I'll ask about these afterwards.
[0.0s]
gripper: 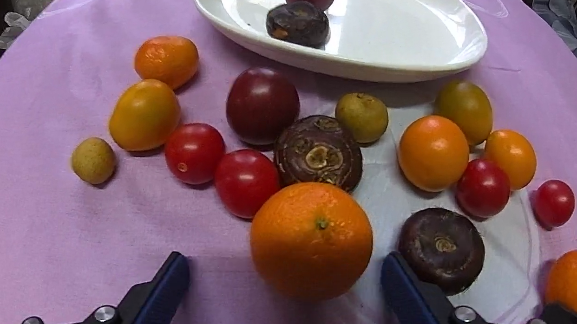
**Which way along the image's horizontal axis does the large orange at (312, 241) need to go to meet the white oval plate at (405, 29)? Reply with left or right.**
Right.

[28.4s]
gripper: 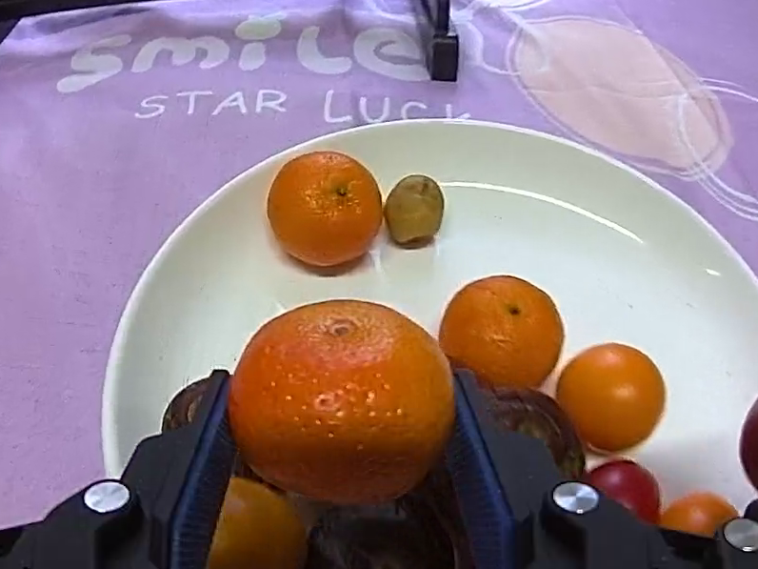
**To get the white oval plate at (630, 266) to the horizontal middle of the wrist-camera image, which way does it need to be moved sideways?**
Left.

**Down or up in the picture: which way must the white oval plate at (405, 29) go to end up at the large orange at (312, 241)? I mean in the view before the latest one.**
Down.

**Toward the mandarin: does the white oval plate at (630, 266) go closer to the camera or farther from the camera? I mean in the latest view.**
Closer.

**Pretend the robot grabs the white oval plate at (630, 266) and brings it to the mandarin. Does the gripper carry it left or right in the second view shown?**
Left.

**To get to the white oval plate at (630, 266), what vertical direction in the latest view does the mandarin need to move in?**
Up.

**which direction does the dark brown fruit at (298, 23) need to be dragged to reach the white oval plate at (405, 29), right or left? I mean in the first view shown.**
Right.

